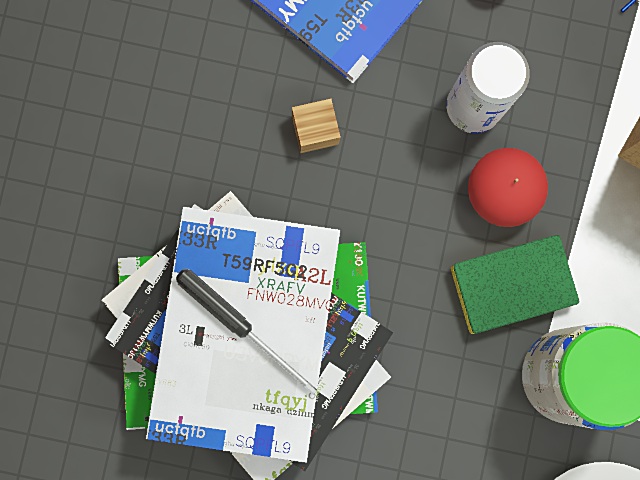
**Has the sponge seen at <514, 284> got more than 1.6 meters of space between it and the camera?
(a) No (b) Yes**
a

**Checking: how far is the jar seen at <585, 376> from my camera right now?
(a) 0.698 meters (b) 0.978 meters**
b

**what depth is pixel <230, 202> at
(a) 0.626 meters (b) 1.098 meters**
b

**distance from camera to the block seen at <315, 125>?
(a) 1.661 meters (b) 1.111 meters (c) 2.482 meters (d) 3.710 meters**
b

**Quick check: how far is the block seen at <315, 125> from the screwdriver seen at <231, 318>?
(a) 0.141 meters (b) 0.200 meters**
b

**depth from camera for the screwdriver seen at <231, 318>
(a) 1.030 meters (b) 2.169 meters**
a

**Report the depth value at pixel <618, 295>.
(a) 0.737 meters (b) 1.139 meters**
b

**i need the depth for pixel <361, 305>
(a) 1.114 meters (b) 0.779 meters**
a

